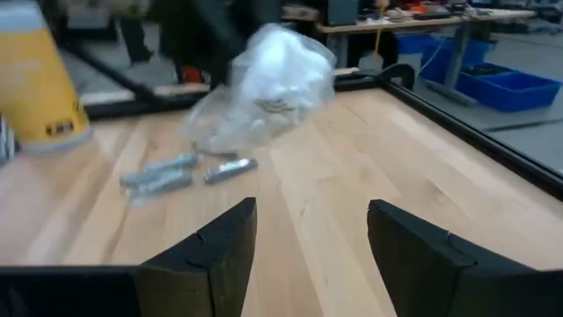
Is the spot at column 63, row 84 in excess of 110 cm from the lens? no
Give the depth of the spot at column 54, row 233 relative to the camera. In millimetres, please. 315 mm
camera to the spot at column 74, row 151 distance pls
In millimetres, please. 477 mm
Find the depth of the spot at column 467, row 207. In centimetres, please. 32 cm
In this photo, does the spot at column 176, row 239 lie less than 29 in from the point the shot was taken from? yes
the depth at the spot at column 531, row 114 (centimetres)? 243 cm
